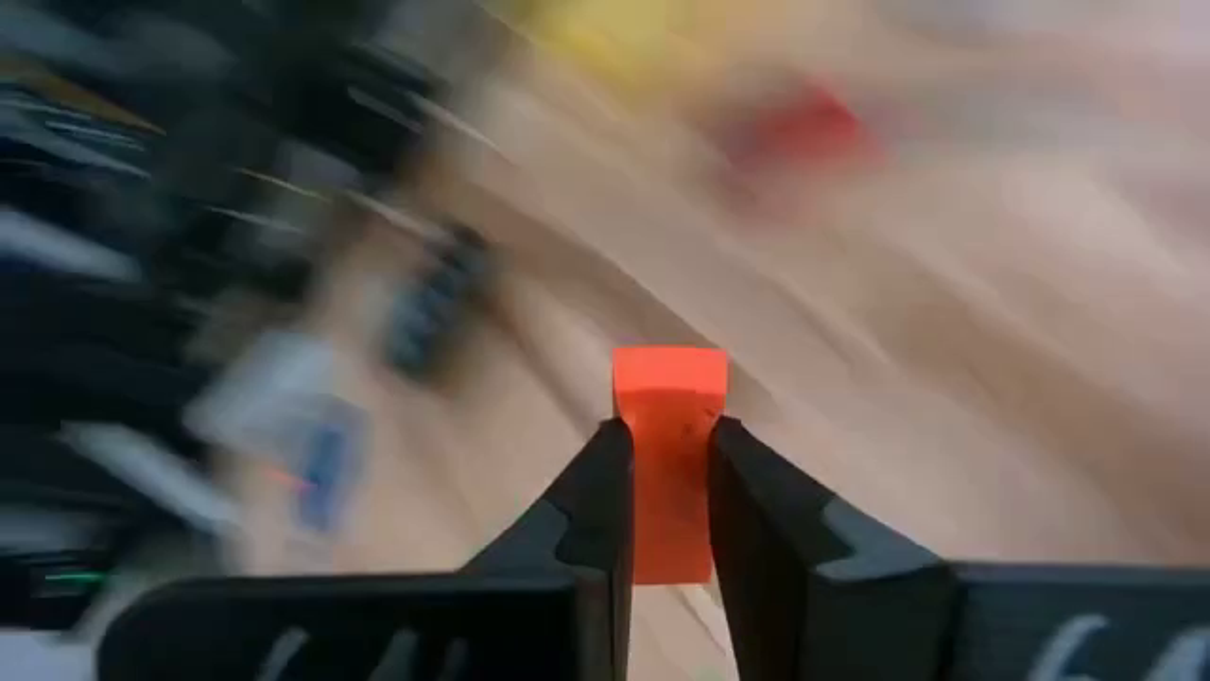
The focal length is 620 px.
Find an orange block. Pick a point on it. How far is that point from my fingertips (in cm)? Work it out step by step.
Where the fingertips would meet: at (676, 444), depth ≈ 10.9 cm
Orange block: at (670, 379), depth ≈ 10.2 cm
Ahead = object depth − fingertip depth = 10.2 − 10.9 = -0.7 cm
Right of the fingertips ≈ -0.2 cm
Down from the fingertips ≈ -1.2 cm
Distance = √(ahead² + right² + down²) = √((-0.7)² + (-0.2)² + (-1.2)²) = 1.4 cm
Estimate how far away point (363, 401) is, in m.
0.512
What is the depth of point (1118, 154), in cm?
24.5
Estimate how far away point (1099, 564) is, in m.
0.202
